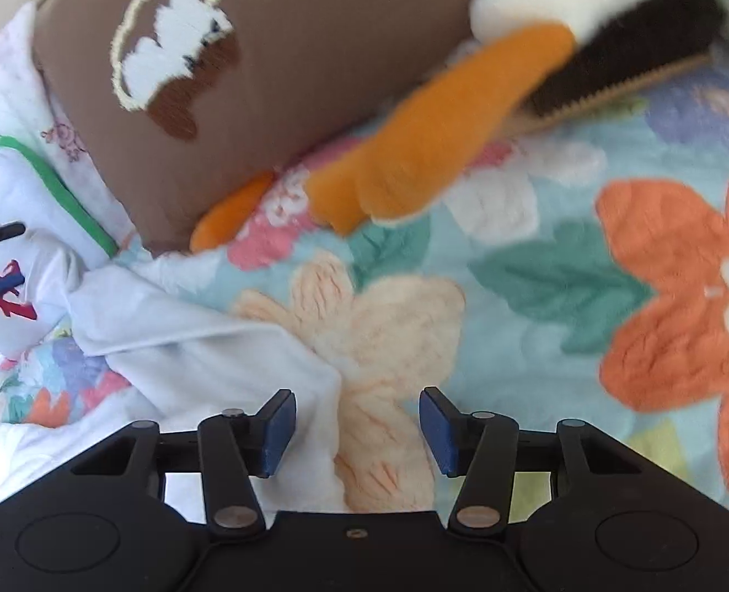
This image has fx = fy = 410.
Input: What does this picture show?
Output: It shows an open black gripper above a floral fabric with a white cloth, a brown cushion, a soft orange item and a brush on it.
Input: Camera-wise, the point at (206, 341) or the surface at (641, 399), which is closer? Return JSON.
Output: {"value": "surface at (641, 399)"}
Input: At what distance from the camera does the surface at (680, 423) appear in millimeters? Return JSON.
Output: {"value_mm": 104}
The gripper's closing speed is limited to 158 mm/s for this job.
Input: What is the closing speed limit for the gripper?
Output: The gripper's closing speed is limited to 158 mm/s.
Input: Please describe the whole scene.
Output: A black gripper with two blue-padded fingers is held over a bed or similar soft surface covered in a colorful floral fabric. A white cloth lies bunched up on the left, and a brown cushion with a stitched design sits toward the top. Near the top there is also a plush-looking orange item and a dark-bristled brush.
